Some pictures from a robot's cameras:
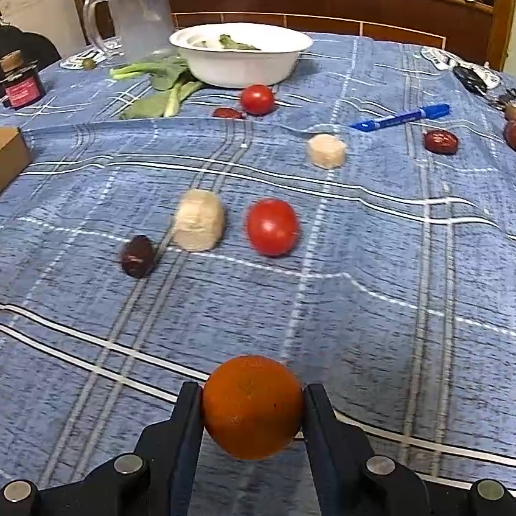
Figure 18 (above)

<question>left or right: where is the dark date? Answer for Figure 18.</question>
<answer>Left.</answer>
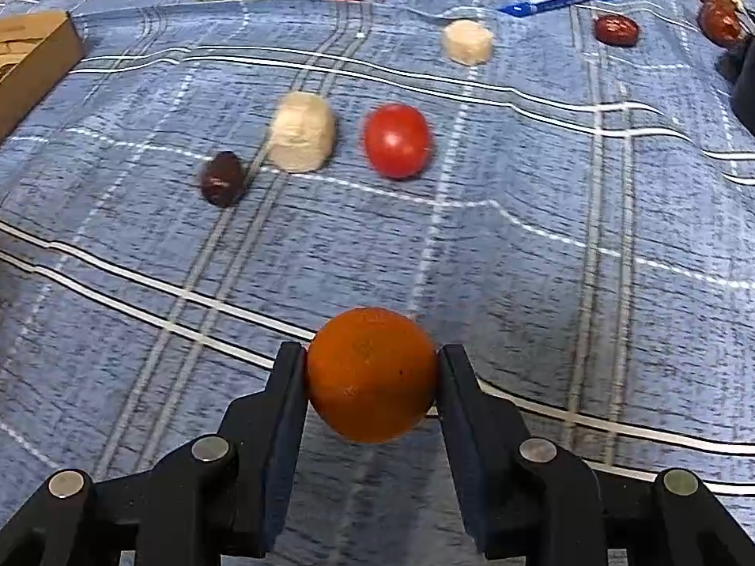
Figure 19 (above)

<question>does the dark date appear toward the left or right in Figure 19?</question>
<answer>Left.</answer>
